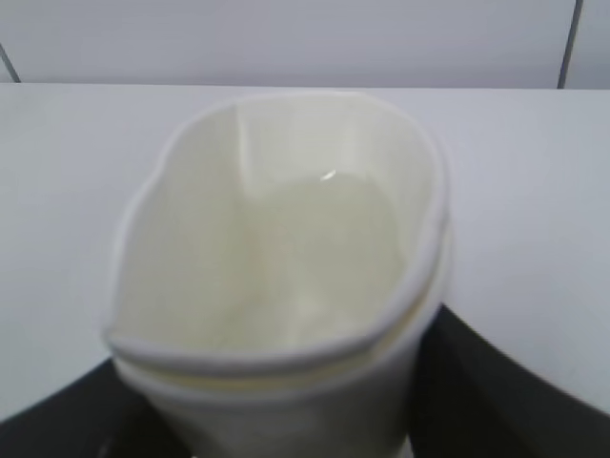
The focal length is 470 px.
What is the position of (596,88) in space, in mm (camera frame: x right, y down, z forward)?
(170, -73, 278)

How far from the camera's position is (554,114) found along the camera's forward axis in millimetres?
242

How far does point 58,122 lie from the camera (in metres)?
0.318

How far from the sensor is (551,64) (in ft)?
0.898

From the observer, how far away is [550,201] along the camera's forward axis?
0.645 feet

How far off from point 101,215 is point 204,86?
134 mm

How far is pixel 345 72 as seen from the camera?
12.18 inches

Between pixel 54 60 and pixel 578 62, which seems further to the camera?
pixel 54 60

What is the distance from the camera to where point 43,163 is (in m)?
0.280

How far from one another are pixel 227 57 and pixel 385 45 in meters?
0.109

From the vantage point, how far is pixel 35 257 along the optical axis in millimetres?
217

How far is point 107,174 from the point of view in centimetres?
26.2

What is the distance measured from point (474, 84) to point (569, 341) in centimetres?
18.8

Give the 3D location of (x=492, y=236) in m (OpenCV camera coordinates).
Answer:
(0.074, 0.010, 0.187)

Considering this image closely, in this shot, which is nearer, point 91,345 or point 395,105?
point 91,345

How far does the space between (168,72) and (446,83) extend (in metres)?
0.198
